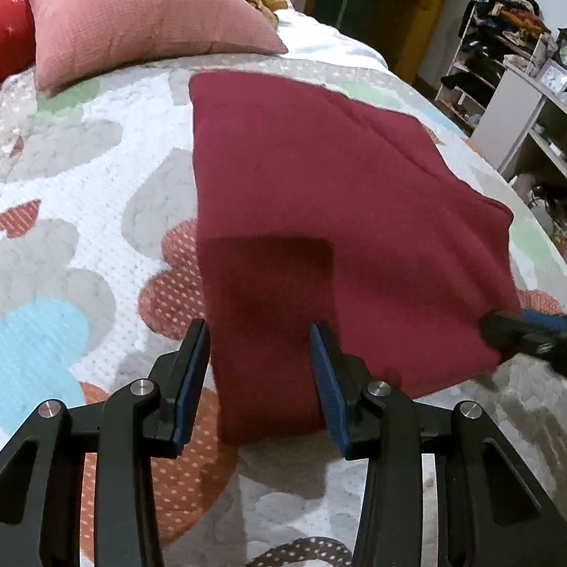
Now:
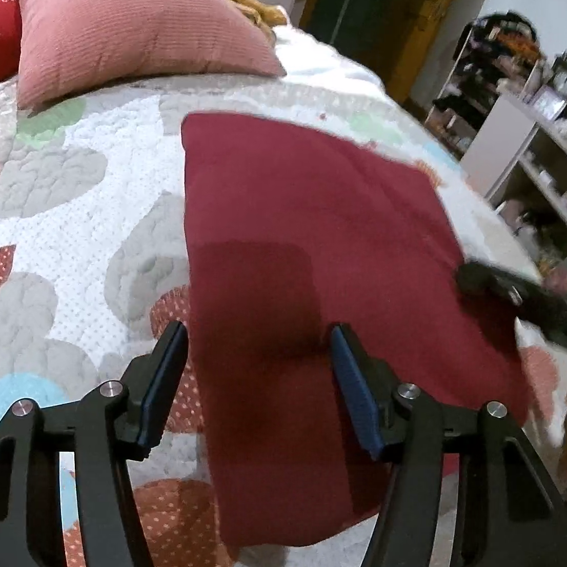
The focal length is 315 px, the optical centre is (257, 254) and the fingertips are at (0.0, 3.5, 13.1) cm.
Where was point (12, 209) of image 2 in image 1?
[37, 172]
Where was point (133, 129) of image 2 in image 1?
[145, 102]
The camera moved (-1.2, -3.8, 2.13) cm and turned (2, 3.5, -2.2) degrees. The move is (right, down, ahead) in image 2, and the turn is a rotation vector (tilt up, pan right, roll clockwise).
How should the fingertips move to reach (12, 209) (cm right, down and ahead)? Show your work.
Match in image 1: (37, 172)
Lens distortion: too large to triangulate
Estimated depth ≈ 19.3 cm
Right of the camera ≈ -19.5 cm
Down from the camera ≈ -3.6 cm
From the fingertips = (right, down, depth) - fingertips = (-19.5, -3.6, 19.3) - (0.0, 3.5, 13.1) = (-19.5, -7.1, 6.2) cm
Between the fingers? no
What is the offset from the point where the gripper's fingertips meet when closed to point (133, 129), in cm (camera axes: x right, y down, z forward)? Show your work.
Match in image 1: (145, 102)
Lens distortion: too large to triangulate
Estimated depth ≈ 28.2 cm
Right of the camera ≈ -12.5 cm
Down from the camera ≈ -12.5 cm
From the fingertips = (right, down, depth) - fingertips = (-12.5, -12.5, 28.2) - (0.0, 3.5, 13.1) = (-12.5, -16.0, 15.1) cm
Between the fingers? no
